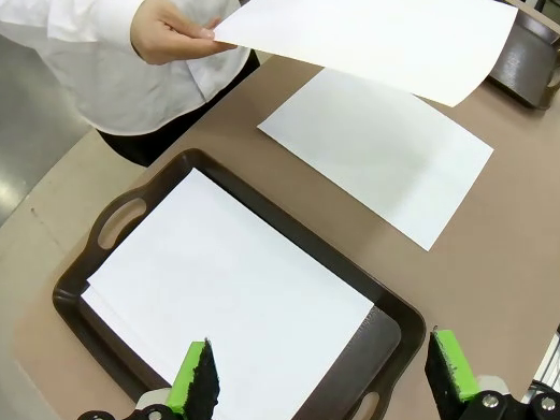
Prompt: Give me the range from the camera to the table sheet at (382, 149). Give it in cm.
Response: 53.5 cm.

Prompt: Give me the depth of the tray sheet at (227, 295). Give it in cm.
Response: 45.4 cm.

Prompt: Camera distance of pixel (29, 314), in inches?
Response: 17.8 in.

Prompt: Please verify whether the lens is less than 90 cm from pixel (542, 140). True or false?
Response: True.

